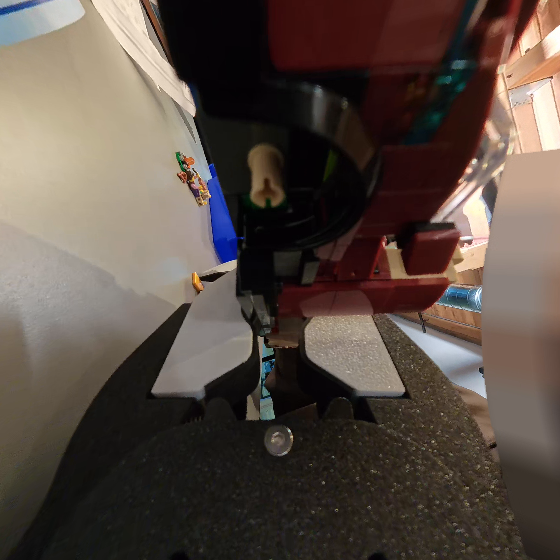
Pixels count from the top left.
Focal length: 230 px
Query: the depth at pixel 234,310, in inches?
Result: 3.5 inches
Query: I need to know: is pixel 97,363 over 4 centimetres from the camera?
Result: yes
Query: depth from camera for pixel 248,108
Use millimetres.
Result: 41 millimetres
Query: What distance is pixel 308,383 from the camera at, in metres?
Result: 0.074 metres
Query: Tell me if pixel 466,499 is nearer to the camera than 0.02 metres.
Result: no
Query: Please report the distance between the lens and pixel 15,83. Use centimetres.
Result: 9.4 centimetres
